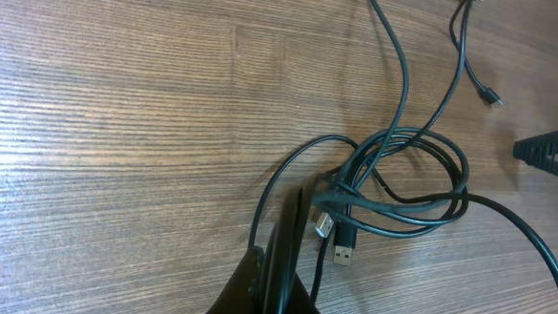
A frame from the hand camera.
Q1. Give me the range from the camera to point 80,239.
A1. Around 160 mm

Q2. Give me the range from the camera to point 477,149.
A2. Around 313 mm

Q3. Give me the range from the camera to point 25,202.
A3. Around 150 mm

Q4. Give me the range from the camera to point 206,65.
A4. Around 196 mm

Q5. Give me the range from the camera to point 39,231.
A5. Around 152 mm

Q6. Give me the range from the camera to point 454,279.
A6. Around 285 mm

